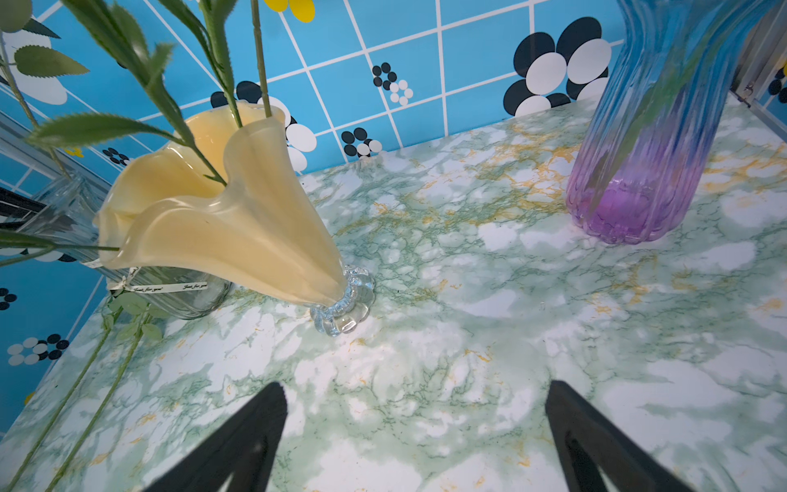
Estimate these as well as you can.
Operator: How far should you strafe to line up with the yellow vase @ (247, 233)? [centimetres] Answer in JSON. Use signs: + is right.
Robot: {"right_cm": -11.4}
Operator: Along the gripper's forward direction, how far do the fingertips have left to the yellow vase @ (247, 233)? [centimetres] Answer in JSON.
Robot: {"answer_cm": 11.0}
